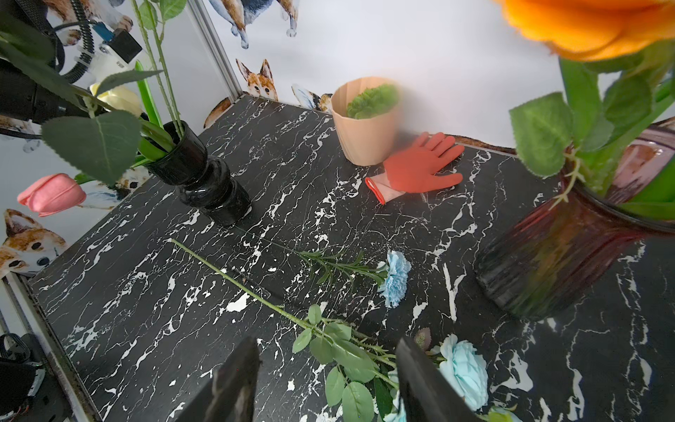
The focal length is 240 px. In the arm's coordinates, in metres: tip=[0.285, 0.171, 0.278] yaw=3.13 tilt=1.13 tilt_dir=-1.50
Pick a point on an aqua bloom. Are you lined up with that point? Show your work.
Aqua bloom: at (464, 368)
Going straight down, the gripper lands at: (364, 389)
Gap right in the picture ~ 0.110 m
Gap up in the picture ~ 0.015 m
Picture right, in the arm's axes = (cos(yaw), sin(yaw)) = (cos(3.13), sin(3.13)) = (-1.000, 0.012)
Picture up, in the arm's axes = (-sin(yaw), cos(yaw)) = (-0.012, -1.000)
Move = gap right * picture right + gap up * picture up = 0.110 * (-1.000, 0.012) + 0.015 * (-0.012, -1.000) = (-0.110, -0.014) m
Goal = tip + move = (0.285, 0.171) + (-0.110, -0.014) = (0.175, 0.157) m
Distance to move = sqrt((-0.110)**2 + (-0.014)**2) = 0.111 m
Lined up (within 0.02 m)? 0.111 >= 0.02, so no
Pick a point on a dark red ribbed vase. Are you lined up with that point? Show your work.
Dark red ribbed vase: at (547, 256)
Going straight down, the gripper lands at: (364, 389)
Gap right in the picture ~ 0.195 m
Gap up in the picture ~ 0.096 m
Picture right, in the arm's axes = (cos(yaw), sin(yaw)) = (cos(3.13), sin(3.13)) = (-1.000, 0.012)
Picture up, in the arm's axes = (-sin(yaw), cos(yaw)) = (-0.012, -1.000)
Move = gap right * picture right + gap up * picture up = 0.195 * (-1.000, 0.012) + 0.096 * (-0.012, -1.000) = (-0.196, -0.094) m
Goal = tip + move = (0.285, 0.171) + (-0.196, -0.094) = (0.089, 0.077) m
Distance to move = sqrt((-0.196)**2 + (-0.094)**2) = 0.217 m
Lined up (within 0.02 m)? 0.217 >= 0.02, so no
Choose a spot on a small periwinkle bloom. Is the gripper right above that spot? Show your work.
Small periwinkle bloom: at (394, 278)
Going straight down, the gripper lands at: (364, 389)
Gap right in the picture ~ 0.056 m
Gap up in the picture ~ 0.125 m
Picture right, in the arm's axes = (cos(yaw), sin(yaw)) = (cos(3.13), sin(3.13)) = (-1.000, 0.012)
Picture up, in the arm's axes = (-sin(yaw), cos(yaw)) = (-0.012, -1.000)
Move = gap right * picture right + gap up * picture up = 0.056 * (-1.000, 0.012) + 0.125 * (-0.012, -1.000) = (-0.058, -0.124) m
Goal = tip + move = (0.285, 0.171) + (-0.058, -0.124) = (0.227, 0.047) m
Distance to move = sqrt((-0.058)**2 + (-0.124)**2) = 0.137 m
Lined up (within 0.02 m)? 0.137 >= 0.02, so no
